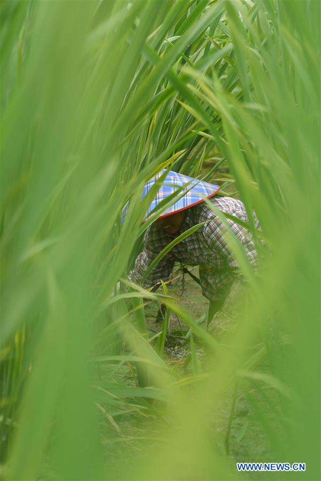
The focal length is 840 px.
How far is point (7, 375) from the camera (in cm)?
205.6
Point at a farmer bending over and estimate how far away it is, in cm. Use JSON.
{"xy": [197, 242], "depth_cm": 374.0}
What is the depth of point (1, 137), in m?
1.834
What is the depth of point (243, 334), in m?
1.738
